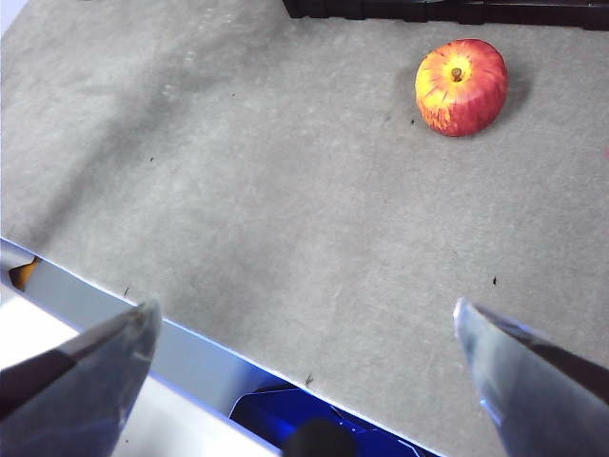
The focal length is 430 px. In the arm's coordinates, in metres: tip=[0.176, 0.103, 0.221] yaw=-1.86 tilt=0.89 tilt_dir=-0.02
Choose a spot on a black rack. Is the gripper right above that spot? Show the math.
Black rack: at (576, 13)
Going straight down, the gripper lands at: (400, 391)
Error right in the picture ~ 0.181 m
Error up in the picture ~ 0.297 m
Picture right, in the arm's axes = (cos(yaw), sin(yaw)) = (cos(-1.86), sin(-1.86)) = (-0.285, -0.958)
Picture up, in the arm's axes = (-sin(yaw), cos(yaw)) = (0.958, -0.285)
Move = error right * picture right + error up * picture up = 0.181 * (-0.285, -0.958) + 0.297 * (0.958, -0.285) = (0.233, -0.258) m
Target = tip + move = (0.176, 0.103) + (0.233, -0.258) = (0.409, -0.155) m
Length of the move = sqrt(0.233**2 + (-0.258)**2) = 0.348 m
Lined up (within 0.02 m)? 0.348 >= 0.02, so no
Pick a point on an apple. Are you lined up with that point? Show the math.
Apple: at (461, 76)
Going straight down, the gripper lands at: (400, 391)
Error right in the picture ~ 0.075 m
Error up in the picture ~ 0.217 m
Picture right, in the arm's axes = (cos(yaw), sin(yaw)) = (cos(-1.86), sin(-1.86)) = (-0.285, -0.958)
Picture up, in the arm's axes = (-sin(yaw), cos(yaw)) = (0.958, -0.285)
Move = error right * picture right + error up * picture up = 0.075 * (-0.285, -0.958) + 0.217 * (0.958, -0.285) = (0.187, -0.134) m
Target = tip + move = (0.176, 0.103) + (0.187, -0.134) = (0.363, -0.031) m
Length of the move = sqrt(0.187**2 + (-0.134)**2) = 0.230 m
Lined up (within 0.02 m)? 0.230 >= 0.02, so no
